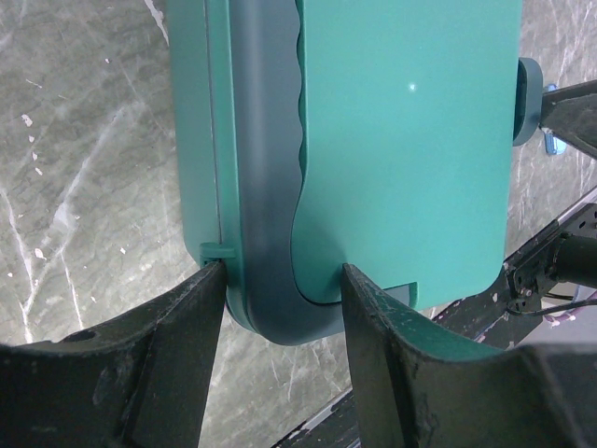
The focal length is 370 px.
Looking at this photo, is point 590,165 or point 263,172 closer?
point 263,172

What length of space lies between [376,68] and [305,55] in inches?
1.24

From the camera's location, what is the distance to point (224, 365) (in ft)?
0.987

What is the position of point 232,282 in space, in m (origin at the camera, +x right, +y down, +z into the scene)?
(-0.025, 0.021, 0.140)

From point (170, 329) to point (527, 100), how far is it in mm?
215

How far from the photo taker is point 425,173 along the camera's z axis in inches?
6.40

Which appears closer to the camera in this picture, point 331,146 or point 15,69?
point 331,146

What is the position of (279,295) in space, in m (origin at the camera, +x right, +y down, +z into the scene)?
(-0.007, 0.026, 0.138)

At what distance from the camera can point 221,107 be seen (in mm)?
130

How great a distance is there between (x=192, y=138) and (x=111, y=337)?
11.8 centimetres

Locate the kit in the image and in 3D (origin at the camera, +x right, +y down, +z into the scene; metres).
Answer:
[409,140], at (0.048, -0.037, 0.156)

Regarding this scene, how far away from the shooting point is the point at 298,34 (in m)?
0.128

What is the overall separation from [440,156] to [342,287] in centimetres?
7.8

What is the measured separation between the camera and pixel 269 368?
0.320 meters

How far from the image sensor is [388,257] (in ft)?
0.523

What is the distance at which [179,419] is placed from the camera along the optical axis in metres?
0.086

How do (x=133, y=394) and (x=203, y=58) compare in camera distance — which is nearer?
(x=133, y=394)

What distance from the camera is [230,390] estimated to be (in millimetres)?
307
